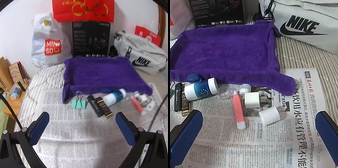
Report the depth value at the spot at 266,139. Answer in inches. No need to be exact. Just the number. 9
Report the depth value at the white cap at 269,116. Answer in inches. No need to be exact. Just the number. 9
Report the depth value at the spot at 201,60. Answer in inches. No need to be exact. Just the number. 14
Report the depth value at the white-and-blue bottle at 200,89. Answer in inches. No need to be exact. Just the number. 11
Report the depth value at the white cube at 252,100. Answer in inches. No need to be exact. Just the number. 10
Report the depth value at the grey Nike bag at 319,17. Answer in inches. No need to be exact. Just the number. 11
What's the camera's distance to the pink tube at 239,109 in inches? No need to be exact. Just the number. 10
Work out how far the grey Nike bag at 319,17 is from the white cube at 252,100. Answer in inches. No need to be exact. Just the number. 11
